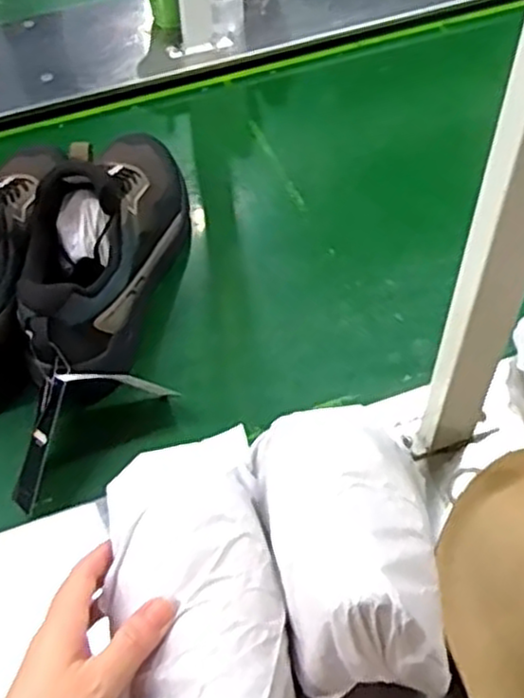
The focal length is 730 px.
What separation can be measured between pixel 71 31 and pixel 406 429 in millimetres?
739

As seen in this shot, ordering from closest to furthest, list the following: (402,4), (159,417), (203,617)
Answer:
(203,617), (159,417), (402,4)

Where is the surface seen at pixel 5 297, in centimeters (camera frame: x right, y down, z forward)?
(-23.0, -4.6, 63.4)

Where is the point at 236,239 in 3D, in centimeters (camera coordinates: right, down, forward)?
(-2.9, -12.2, 79.0)

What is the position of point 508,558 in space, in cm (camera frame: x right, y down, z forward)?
(17.3, 14.6, 54.1)

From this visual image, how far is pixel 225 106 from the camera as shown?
0.935m

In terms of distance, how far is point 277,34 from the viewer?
98.6cm

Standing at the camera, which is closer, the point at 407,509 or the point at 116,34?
the point at 407,509

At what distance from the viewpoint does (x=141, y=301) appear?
2.283 feet

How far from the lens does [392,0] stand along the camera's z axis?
103.7 centimetres

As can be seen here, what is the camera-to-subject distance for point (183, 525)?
439 millimetres

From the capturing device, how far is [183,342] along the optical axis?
70.6cm

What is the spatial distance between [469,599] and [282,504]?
16.2cm

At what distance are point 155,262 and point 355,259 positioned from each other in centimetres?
21.2

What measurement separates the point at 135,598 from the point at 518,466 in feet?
1.010

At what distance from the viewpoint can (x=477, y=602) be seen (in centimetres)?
52.3

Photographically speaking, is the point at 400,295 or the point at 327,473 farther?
the point at 400,295

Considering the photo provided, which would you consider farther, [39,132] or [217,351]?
[39,132]

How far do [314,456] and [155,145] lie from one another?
0.462m

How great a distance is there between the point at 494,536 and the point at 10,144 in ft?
2.416

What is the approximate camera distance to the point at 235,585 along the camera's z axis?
0.423 meters

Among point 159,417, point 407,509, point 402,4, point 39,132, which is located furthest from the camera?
point 402,4

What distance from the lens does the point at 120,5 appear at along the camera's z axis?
3.298 ft
